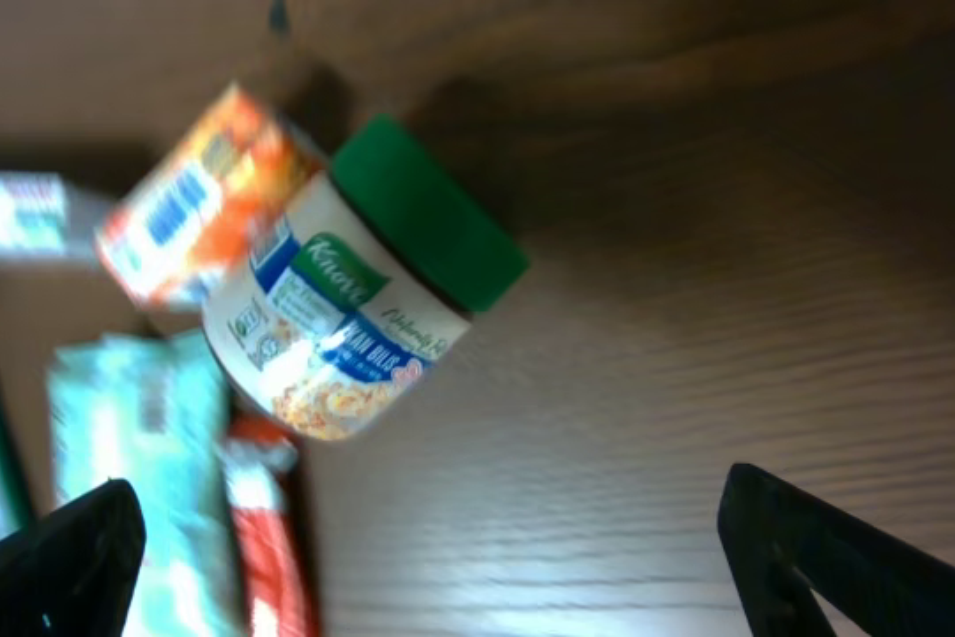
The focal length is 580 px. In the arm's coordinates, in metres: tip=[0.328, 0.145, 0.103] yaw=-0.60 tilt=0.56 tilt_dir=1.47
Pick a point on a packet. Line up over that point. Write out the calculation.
Packet: pixel (186, 223)
Where the gripper would land: (512, 433)
Error right in the image ≈ -0.094 m
Error up in the image ≈ 0.068 m
Image right, in the arm's axes = (cos(yaw), sin(yaw)) = (cos(-0.60), sin(-0.60)) = (0.825, -0.565)
Image up, in the arm's axes = (-sin(yaw), cos(yaw)) = (0.565, 0.825)
Move = error right · image right + error up · image up = -0.094 · (0.825, -0.565) + 0.068 · (0.565, 0.825) = (-0.039, 0.109) m
Goal = tip + move = (0.328, 0.145) + (-0.039, 0.109) = (0.289, 0.254) m
Distance to move = √((-0.039)² + 0.109²) = 0.116 m
Already lined up (within 0.02 m)? 0.116 ≥ 0.02, so no
